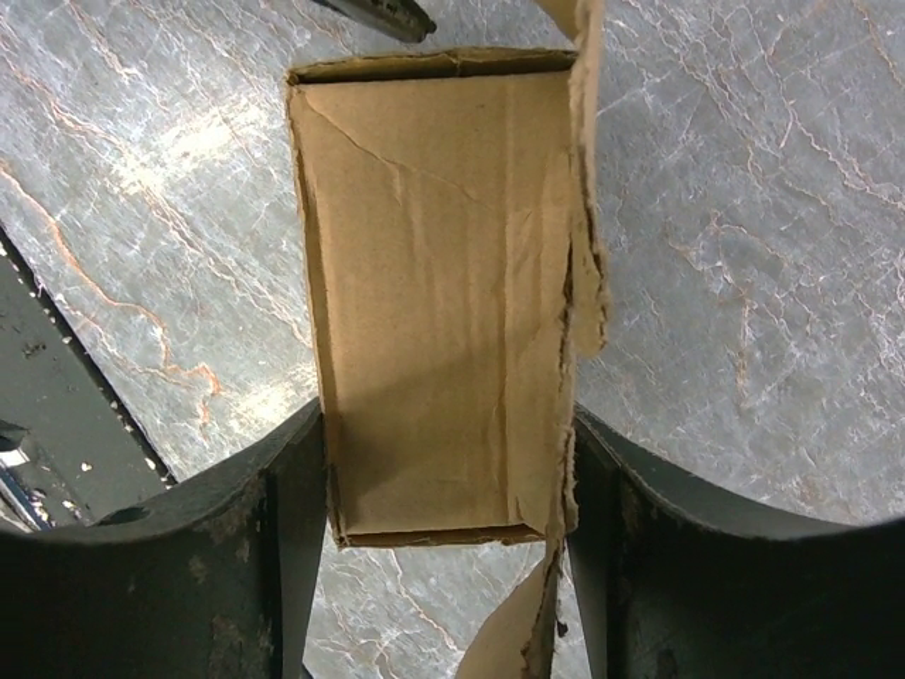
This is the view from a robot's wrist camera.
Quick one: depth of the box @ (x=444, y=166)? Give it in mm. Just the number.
114
